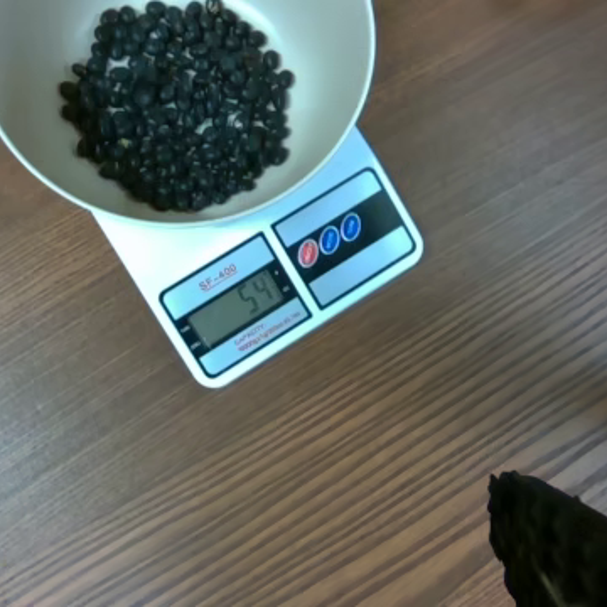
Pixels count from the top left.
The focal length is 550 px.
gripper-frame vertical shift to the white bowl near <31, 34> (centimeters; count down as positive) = -7.4
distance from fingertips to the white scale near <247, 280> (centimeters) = 21.4
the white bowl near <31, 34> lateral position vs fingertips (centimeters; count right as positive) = -10.3
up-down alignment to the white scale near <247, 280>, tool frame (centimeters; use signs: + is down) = 5.0
